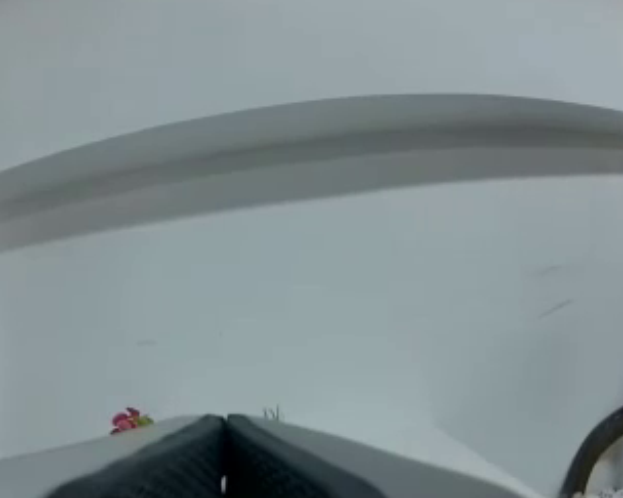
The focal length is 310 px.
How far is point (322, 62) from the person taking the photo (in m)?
0.65

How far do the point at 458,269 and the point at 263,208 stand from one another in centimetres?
50.1

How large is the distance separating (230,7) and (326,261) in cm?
67.9

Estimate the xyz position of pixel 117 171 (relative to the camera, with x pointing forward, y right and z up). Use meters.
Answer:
(0.673, -0.482, 0.208)

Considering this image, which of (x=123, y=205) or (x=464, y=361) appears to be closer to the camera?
(x=123, y=205)

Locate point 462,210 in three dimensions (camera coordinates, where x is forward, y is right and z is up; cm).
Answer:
(80.9, 39.4, 10.1)

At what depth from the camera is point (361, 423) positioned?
26.27 inches

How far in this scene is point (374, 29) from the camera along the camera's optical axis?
0.69m

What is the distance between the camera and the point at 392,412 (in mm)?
682

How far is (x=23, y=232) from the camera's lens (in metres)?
0.61

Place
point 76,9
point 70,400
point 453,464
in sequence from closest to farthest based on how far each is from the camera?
point 453,464
point 70,400
point 76,9

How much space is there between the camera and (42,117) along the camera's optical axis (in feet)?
1.72

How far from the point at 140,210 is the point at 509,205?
0.98m

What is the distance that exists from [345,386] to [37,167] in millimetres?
888

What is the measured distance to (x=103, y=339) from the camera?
602mm

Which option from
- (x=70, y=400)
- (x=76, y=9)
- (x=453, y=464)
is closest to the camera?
(x=453, y=464)

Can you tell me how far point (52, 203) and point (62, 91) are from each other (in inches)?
11.98

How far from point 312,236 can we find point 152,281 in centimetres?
39.1

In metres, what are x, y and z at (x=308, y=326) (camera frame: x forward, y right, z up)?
(0.688, -0.003, -0.174)

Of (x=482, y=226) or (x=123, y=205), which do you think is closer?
(x=123, y=205)

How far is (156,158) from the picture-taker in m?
0.68

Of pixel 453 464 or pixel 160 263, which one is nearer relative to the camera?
pixel 453 464

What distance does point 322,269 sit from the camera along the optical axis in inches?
28.29
